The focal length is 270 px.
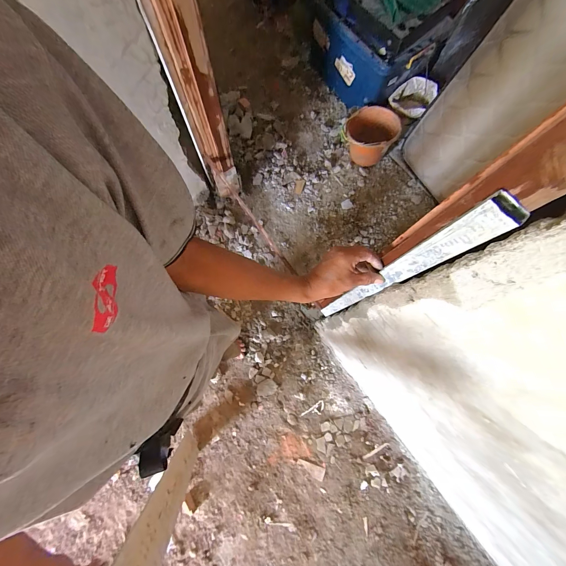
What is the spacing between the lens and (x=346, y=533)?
1.236m

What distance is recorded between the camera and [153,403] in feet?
1.186

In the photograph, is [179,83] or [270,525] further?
[270,525]

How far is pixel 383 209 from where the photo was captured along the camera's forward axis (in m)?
1.563

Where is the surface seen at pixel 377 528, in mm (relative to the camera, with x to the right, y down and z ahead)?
(427, 1109, 1234)

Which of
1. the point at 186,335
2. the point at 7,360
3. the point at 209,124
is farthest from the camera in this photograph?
the point at 209,124

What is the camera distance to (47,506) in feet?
0.859

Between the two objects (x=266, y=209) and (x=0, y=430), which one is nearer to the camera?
(x=0, y=430)

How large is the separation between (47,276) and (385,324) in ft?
1.743

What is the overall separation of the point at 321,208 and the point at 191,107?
2.712ft

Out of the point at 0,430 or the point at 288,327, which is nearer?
the point at 0,430

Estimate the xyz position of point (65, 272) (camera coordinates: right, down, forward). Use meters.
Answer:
(-0.135, -0.006, 0.170)

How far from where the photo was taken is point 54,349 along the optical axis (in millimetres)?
184

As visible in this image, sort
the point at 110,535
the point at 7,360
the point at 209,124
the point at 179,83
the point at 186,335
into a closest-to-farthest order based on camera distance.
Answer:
the point at 7,360 → the point at 186,335 → the point at 179,83 → the point at 209,124 → the point at 110,535

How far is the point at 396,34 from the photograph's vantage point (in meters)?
1.267

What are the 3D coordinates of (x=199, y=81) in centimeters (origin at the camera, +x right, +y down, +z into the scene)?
(-26.0, -62.6, 84.9)

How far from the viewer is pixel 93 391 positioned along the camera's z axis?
0.786ft

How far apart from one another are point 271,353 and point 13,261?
51.78 inches

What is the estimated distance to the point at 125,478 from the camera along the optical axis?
1.263 m

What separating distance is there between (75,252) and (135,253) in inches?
2.09

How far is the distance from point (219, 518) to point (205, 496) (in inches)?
4.62

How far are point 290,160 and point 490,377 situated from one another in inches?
59.61

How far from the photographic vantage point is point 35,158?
138 millimetres
